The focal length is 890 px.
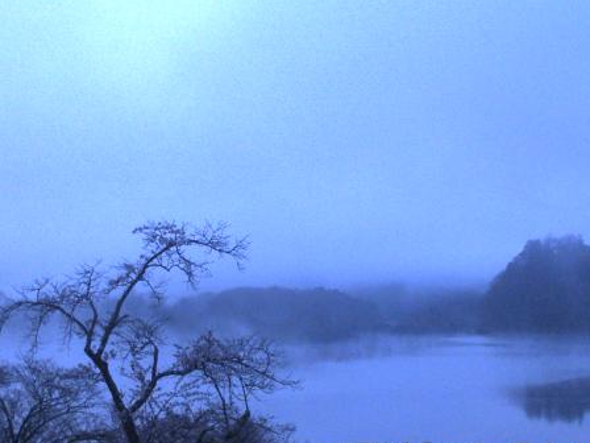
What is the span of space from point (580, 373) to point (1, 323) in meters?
68.6

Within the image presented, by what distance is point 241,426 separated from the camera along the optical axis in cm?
695

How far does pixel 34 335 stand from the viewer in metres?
7.27

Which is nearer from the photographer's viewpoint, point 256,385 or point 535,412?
point 256,385

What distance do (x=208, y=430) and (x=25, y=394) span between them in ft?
20.7

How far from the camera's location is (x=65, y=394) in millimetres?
10290

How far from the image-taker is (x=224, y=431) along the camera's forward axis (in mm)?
7225

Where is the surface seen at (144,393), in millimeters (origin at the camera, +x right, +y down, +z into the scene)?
(-1198, 1366, 7033)

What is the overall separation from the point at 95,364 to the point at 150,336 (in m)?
0.49

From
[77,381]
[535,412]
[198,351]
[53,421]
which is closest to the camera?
[198,351]

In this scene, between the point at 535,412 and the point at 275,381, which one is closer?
the point at 275,381

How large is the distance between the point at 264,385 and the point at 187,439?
778 mm

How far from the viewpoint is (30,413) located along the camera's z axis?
10639 mm

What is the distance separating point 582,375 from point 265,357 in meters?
66.5

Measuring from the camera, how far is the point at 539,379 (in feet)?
226

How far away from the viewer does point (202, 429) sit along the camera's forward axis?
7156 mm

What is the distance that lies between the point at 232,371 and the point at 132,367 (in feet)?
2.93

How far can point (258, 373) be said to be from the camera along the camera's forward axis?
6.96 m

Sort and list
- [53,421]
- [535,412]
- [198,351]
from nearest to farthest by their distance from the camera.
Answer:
[198,351], [53,421], [535,412]

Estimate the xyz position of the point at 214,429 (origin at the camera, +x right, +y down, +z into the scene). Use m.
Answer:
(-0.65, 1.67, 7.09)

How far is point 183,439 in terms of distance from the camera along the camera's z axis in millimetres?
7115

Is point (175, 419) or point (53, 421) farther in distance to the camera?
point (53, 421)

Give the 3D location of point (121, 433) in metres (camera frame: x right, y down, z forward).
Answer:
(-1.46, 1.78, 7.47)
